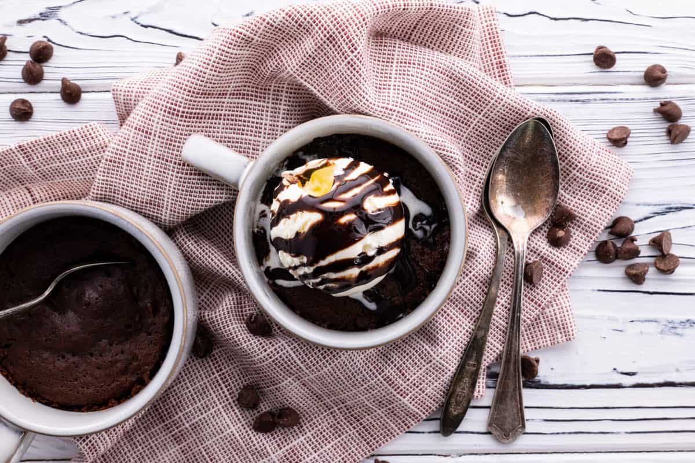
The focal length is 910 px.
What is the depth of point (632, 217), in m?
0.48
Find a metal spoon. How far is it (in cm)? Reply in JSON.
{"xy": [520, 216], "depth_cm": 45.6}
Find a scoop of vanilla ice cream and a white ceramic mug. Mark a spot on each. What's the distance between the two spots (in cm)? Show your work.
Scoop of vanilla ice cream: pixel (337, 224), depth: about 38.6 cm
White ceramic mug: pixel (265, 169), depth: about 40.4 cm
Gap in the image plane: about 4.0 cm
Depth gap = 40.4 - 38.6 = 1.8 cm
Distance = sqrt(gap in the image plane^2 + depth gap^2) = sqrt(4.0^2 + 1.8^2) = 4.4 cm
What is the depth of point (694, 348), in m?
0.48
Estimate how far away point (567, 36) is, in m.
0.48
